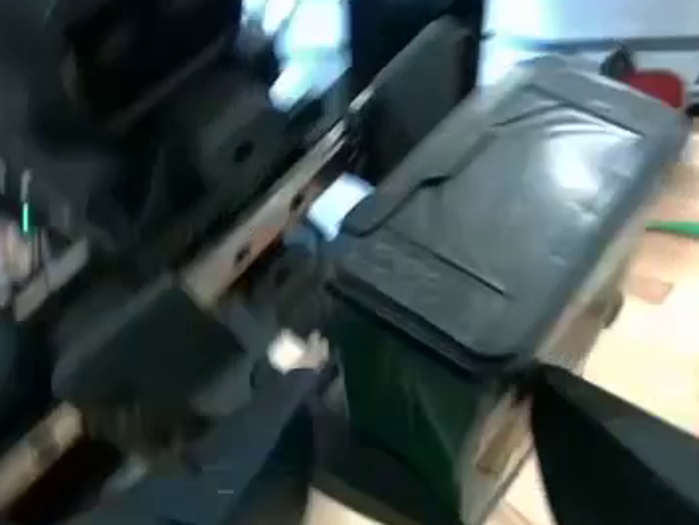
Estimate how far pixel (434, 472) lies from pixel (698, 46) in the physical scene. Round it.
about 232 cm

Tell which is farther away: pixel (226, 486) or pixel (434, 472).
pixel (434, 472)

Which is nearer to the camera, would you say: pixel (286, 381) or pixel (60, 119)?
pixel (286, 381)

I'd like the distance from the camera to pixel (698, 46). Round it.
about 202 cm

Depth estimate for pixel (426, 335), please. Round it.
about 8 cm

Depth of pixel (547, 308) from the viewer? Round it.
about 8 cm

